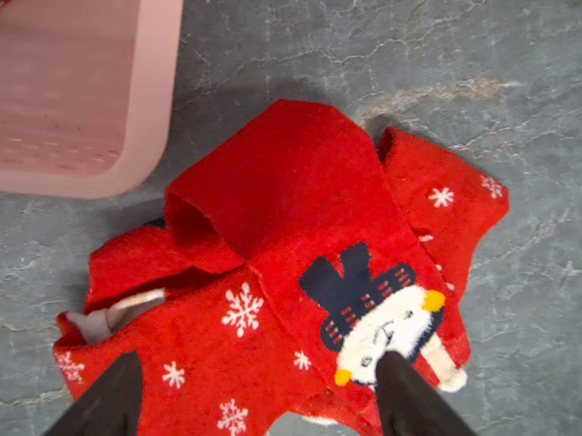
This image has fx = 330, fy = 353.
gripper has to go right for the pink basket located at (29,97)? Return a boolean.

False

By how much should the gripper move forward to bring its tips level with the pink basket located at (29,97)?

Estimated 9.7 centimetres.

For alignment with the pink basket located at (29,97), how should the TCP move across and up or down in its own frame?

It's 10.6 centimetres left and 5.1 centimetres up.

